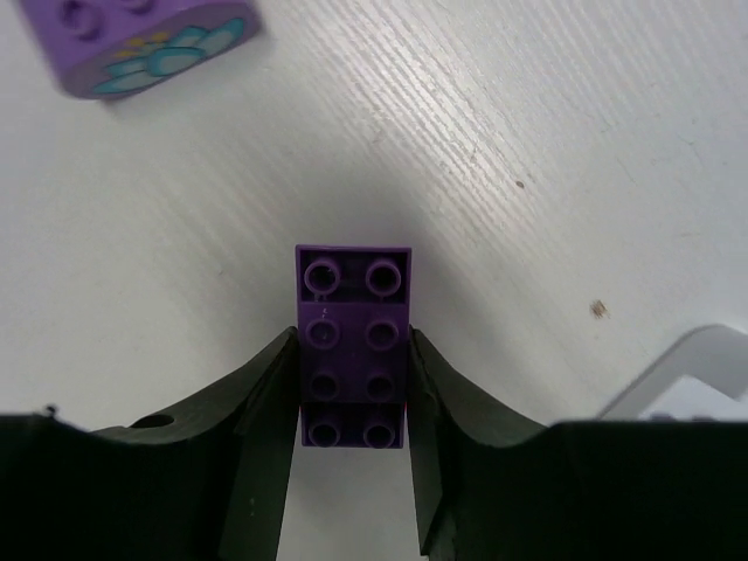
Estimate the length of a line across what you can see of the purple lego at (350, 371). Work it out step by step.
Actual size ~ 6.1 cm
Edge pixels: (349, 445), (354, 247)
Size in the image = sqrt((354 - 349)**2 + (445 - 247)**2) = 198 px
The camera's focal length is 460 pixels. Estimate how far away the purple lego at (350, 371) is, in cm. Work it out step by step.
Distance = focal length * actual size / size in the image = 460 * 6.1 / 198 = 14.2 cm
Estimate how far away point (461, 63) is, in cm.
15.1
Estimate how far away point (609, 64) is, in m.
0.150
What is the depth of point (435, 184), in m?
0.161
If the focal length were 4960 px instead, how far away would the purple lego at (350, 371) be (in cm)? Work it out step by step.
Distance = focal length * actual size / size in the image = 4960 * 6.1 / 198 = 152.8 cm
